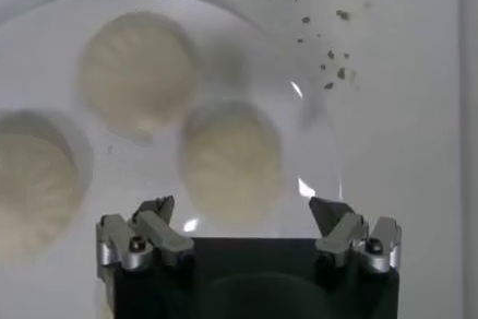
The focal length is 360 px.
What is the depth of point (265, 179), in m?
0.303
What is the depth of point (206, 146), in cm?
28.9
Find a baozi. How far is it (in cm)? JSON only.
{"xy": [230, 157], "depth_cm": 29.4}
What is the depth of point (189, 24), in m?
0.273
